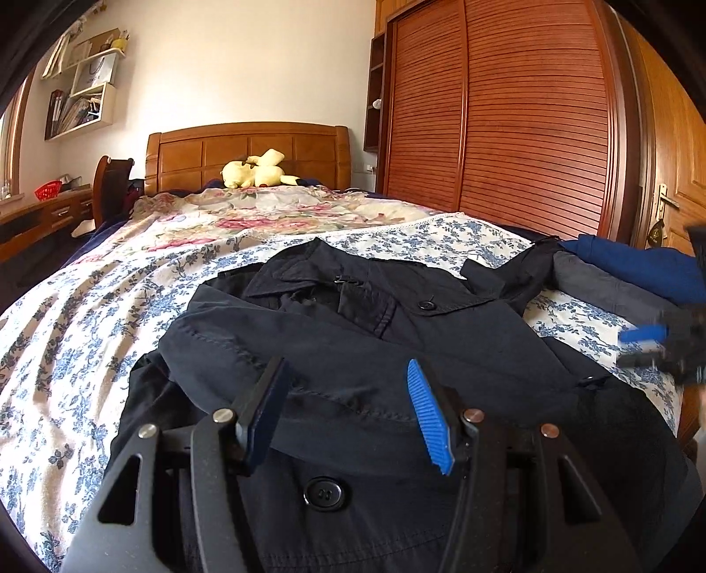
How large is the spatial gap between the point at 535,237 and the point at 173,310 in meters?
0.89

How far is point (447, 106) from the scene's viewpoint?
1.02 metres

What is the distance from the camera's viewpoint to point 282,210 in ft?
3.77

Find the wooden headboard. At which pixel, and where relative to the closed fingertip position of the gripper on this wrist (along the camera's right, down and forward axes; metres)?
(247, 150), offset (-0.674, -0.970, 1.377)

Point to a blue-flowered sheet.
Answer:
[88, 317]

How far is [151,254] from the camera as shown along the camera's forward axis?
0.54 metres

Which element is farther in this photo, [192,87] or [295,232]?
[192,87]

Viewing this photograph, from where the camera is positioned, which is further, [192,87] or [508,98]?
[192,87]

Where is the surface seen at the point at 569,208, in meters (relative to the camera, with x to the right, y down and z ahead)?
(0.699, -0.271, 0.627)

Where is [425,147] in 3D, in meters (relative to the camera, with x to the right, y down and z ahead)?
(0.388, -0.760, 1.240)

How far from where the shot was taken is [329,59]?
4.849ft

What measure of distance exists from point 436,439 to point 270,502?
10.7 cm

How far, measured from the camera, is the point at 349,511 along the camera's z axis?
113mm

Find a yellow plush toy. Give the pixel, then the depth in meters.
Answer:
[256,172], 1.437 meters

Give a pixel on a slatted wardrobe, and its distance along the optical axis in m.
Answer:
[507,110], 0.731 m

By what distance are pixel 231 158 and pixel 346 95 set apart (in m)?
0.99

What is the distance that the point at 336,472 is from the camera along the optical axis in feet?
0.45

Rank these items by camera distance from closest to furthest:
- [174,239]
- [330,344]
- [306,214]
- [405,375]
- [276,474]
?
[276,474], [405,375], [330,344], [174,239], [306,214]

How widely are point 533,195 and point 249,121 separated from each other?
1.71 meters

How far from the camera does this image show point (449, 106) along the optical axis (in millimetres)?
1004

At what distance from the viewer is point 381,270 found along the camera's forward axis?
1.427 ft

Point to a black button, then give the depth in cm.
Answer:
[324,493], 12.2 cm
